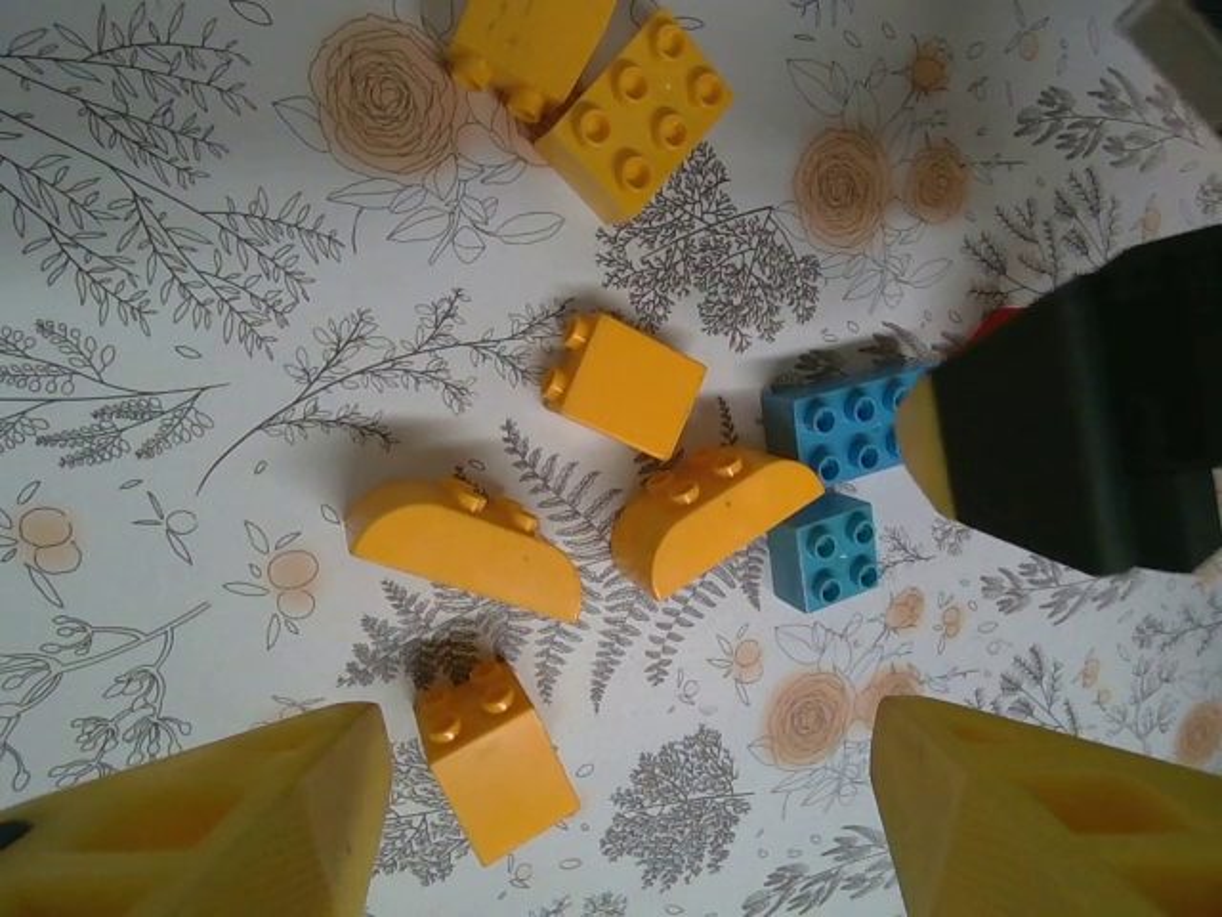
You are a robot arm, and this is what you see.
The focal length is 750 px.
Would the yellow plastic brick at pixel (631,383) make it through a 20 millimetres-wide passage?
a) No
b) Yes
a)

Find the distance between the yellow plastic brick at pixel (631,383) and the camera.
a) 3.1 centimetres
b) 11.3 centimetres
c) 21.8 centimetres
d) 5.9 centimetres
c)

